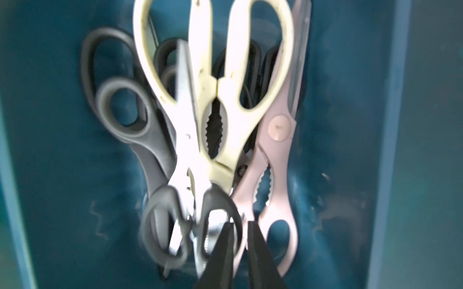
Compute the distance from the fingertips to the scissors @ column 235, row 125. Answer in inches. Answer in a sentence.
I'd put it at 2.4 inches.
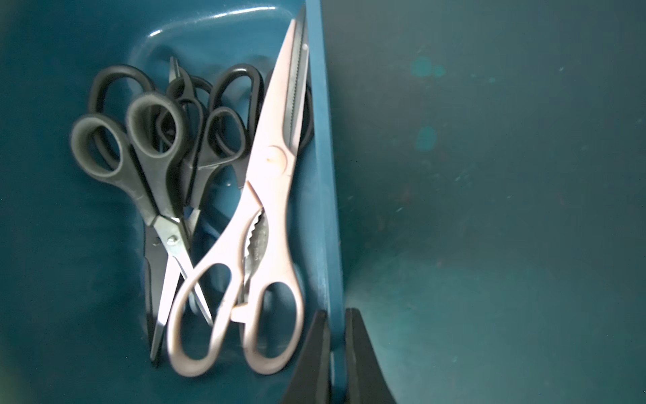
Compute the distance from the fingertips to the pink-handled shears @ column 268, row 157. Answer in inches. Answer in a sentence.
I'd put it at 3.3 inches.
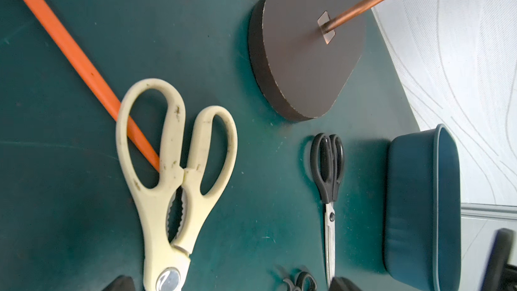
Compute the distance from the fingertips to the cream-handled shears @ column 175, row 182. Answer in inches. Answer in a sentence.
I'd put it at 2.5 inches.
